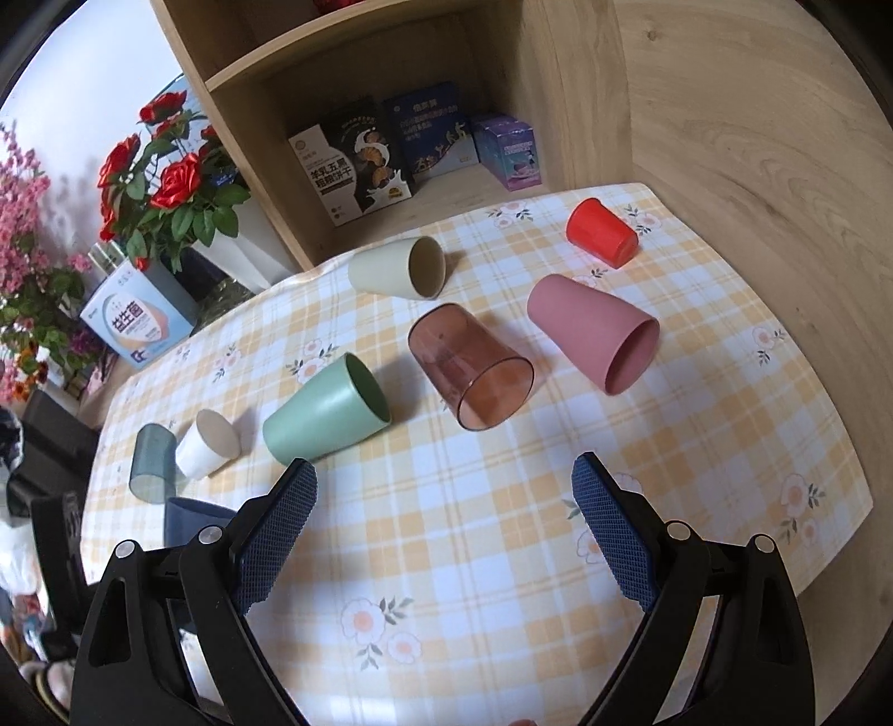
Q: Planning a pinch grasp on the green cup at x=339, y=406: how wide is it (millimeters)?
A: The breadth of the green cup at x=339, y=406 is about 61 millimeters.
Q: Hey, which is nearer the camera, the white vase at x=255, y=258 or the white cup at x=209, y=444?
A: Depth-wise, of the white vase at x=255, y=258 and the white cup at x=209, y=444, the nearer is the white cup.
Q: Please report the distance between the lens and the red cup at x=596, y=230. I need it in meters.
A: The red cup at x=596, y=230 appears at a camera distance of 0.321 meters.
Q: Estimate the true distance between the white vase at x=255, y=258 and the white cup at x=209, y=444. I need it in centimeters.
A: The white vase at x=255, y=258 and the white cup at x=209, y=444 are 30.5 centimeters apart.
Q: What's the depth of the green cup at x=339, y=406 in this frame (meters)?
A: Looking through the camera, the green cup at x=339, y=406 is about 0.256 meters away.
